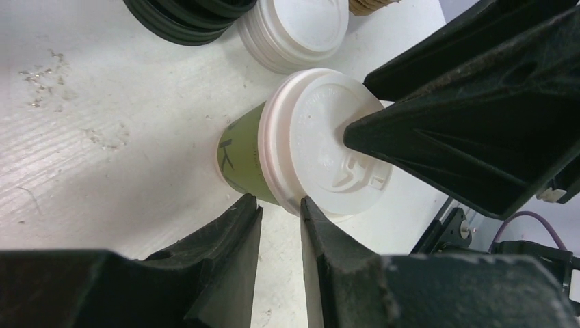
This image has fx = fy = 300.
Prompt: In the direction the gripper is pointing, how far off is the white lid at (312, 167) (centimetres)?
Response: 1.3 centimetres

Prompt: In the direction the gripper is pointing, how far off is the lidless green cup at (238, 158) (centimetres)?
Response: 4.2 centimetres

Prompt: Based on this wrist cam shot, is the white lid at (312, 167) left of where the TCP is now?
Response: no

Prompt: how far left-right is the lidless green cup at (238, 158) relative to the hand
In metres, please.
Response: left 0.027 metres

